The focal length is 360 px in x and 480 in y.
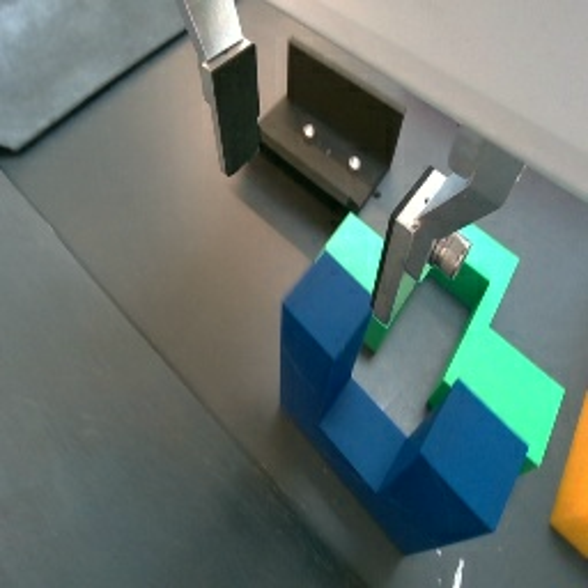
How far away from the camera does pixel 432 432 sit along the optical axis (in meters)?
0.134

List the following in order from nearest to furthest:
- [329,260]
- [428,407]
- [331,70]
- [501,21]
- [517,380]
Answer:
[501,21] → [329,260] → [517,380] → [428,407] → [331,70]

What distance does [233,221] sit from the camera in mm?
303

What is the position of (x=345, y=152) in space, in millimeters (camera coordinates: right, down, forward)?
(53, -97, 329)

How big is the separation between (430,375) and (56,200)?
0.323 meters

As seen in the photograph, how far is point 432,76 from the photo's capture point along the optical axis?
0.217ft

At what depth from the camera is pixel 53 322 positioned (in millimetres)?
212

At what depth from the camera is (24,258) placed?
238 mm

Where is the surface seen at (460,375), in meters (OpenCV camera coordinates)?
(0.106, 0.038, 0.219)

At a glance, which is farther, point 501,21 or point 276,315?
point 276,315

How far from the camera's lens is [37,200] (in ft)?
1.006

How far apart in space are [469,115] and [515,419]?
0.634 ft

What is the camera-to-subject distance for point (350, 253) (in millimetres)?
254

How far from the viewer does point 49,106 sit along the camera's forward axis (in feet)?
1.104

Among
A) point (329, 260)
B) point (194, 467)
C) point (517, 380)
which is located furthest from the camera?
point (517, 380)

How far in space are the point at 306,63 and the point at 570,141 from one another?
304mm

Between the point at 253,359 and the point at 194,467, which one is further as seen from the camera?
the point at 253,359

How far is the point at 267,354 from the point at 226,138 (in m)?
0.137

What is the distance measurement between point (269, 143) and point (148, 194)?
113 millimetres

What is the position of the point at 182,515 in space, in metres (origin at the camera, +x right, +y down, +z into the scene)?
(-0.049, 0.078, 0.167)

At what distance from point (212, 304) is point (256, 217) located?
72mm

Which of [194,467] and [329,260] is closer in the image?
[329,260]

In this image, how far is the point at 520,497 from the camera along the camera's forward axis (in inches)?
8.65
